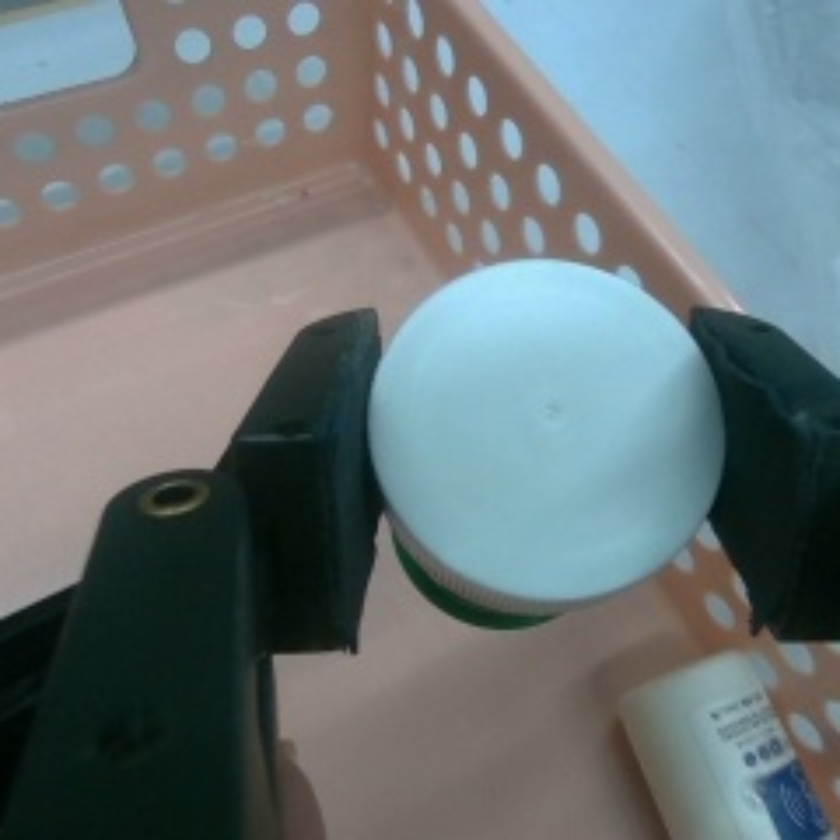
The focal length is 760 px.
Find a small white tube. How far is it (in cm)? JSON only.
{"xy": [722, 771], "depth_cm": 14.7}
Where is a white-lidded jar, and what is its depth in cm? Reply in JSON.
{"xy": [547, 432], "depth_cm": 7.6}
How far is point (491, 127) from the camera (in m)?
0.172
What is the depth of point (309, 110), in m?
0.220
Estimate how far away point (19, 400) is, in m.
0.197
